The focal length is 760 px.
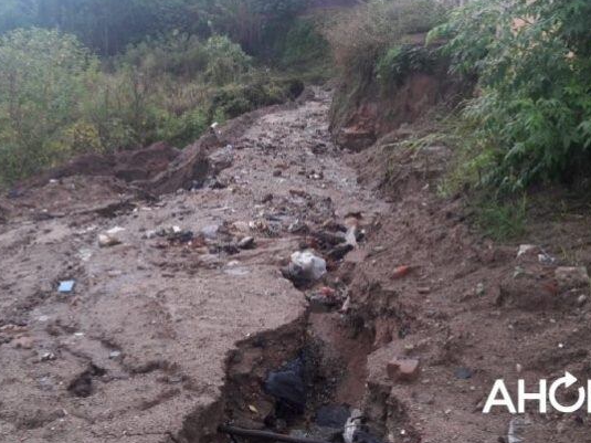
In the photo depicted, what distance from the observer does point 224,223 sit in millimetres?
7590

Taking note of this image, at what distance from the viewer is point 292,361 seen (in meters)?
4.76

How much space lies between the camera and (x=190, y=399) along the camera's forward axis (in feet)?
12.9

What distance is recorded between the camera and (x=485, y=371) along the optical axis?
3.87 metres

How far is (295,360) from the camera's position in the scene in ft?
15.7

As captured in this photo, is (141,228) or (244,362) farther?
(141,228)

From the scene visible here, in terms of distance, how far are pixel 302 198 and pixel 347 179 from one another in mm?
1348

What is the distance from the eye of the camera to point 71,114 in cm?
1260

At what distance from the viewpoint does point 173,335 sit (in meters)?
4.77

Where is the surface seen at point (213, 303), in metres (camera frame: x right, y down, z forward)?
(-0.57, 0.57, 5.34)

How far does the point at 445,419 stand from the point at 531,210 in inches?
74.3

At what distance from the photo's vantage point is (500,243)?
482 centimetres

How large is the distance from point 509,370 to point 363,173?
19.8 feet

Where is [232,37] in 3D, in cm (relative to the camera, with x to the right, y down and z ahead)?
(-215, -630, 2595)

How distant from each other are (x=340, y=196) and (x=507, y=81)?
3.89m

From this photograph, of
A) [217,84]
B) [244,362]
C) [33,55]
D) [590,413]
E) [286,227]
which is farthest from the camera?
[217,84]

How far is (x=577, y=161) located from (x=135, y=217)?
201 inches

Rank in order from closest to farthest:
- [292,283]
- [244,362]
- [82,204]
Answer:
[244,362], [292,283], [82,204]

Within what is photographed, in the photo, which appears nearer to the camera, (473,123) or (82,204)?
(473,123)

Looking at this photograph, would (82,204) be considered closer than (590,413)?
No

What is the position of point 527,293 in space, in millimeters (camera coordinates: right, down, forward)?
(1271, 394, 4232)

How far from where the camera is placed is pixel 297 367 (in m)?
4.76

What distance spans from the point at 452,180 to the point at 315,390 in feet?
7.00
